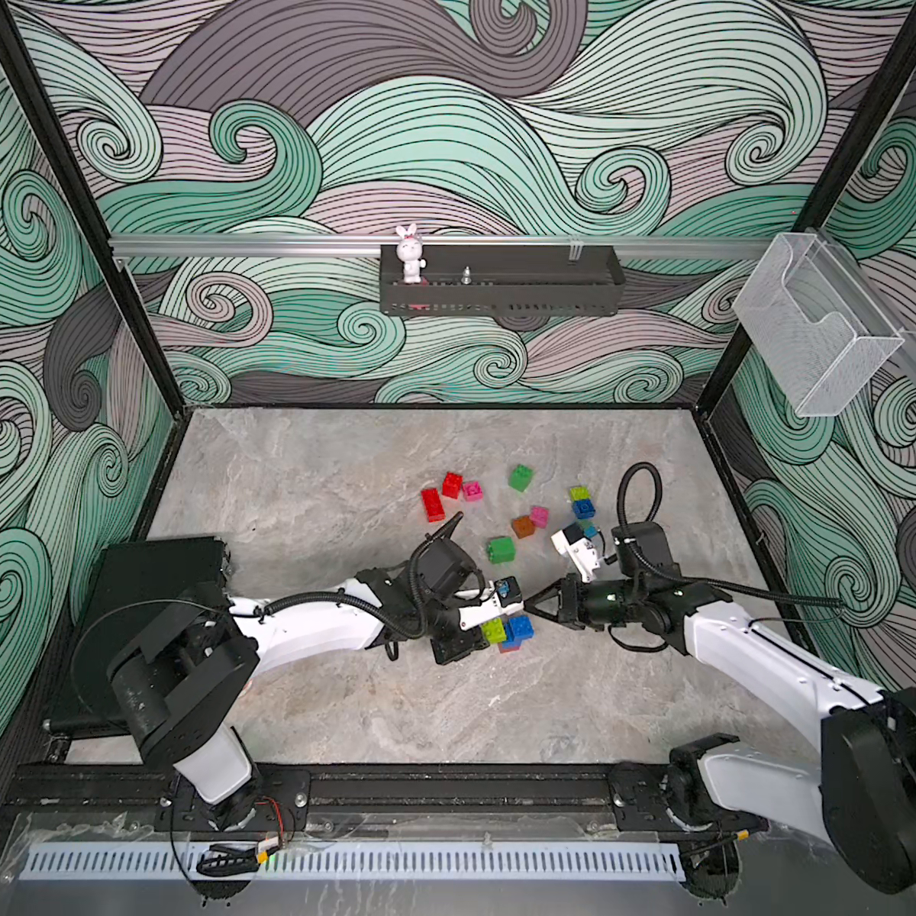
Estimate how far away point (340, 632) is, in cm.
55.9
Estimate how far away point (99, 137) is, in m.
0.852
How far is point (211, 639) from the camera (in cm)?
49.6
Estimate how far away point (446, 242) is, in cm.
96.0
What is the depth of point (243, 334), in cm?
112.4
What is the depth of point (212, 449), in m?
1.156
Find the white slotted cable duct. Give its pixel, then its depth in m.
(44, 860), 0.711 m
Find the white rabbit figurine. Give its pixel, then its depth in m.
(409, 246), 0.906 m
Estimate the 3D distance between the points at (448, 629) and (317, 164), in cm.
73.6
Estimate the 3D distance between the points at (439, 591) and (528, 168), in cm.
67.5
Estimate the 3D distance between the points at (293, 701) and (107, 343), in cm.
71.0
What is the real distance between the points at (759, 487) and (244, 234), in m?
1.083
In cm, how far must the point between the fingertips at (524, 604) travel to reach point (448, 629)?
14.9
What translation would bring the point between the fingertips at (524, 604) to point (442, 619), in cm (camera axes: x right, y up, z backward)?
-12.6, 0.9, 10.1
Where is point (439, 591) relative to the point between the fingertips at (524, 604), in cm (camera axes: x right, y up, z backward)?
-13.2, 5.6, 14.0
